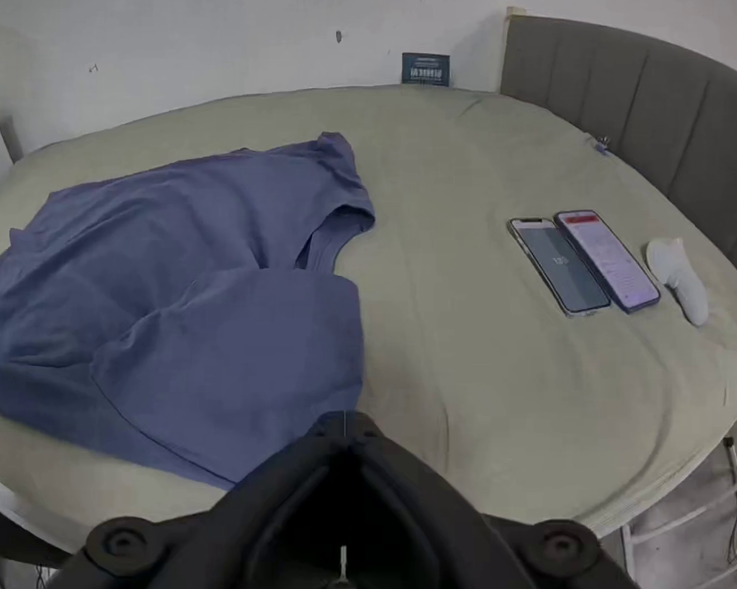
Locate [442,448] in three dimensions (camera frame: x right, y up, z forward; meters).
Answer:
(0.050, -0.103, 0.194)

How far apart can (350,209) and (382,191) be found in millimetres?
67

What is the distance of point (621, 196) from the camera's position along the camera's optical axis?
1.290ft

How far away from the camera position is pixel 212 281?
270 millimetres

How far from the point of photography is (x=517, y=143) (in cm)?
51.6

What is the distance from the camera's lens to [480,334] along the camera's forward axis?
0.832ft

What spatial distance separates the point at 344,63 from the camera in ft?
2.964

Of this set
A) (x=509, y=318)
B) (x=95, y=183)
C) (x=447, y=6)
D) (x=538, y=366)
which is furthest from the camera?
(x=447, y=6)

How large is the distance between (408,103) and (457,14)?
0.526 meters

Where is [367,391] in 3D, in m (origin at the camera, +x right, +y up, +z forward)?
(0.000, -0.070, 0.222)

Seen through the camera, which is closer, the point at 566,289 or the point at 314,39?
the point at 566,289

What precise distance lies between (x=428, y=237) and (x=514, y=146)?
1.108ft

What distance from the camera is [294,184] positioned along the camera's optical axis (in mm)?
376

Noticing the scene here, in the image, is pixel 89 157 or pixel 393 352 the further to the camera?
pixel 89 157

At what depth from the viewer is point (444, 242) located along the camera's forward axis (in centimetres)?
32.9

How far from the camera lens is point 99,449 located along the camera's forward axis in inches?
6.54

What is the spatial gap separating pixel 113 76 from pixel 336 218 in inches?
48.90

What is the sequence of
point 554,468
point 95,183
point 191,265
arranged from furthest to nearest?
point 95,183
point 191,265
point 554,468

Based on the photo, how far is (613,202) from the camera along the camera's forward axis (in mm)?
385

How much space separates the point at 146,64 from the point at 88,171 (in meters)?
0.629

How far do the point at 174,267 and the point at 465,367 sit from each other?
293mm

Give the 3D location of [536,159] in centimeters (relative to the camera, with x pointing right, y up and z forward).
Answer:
(29.4, 22.7, 46.9)

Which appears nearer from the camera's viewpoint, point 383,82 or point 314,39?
point 314,39
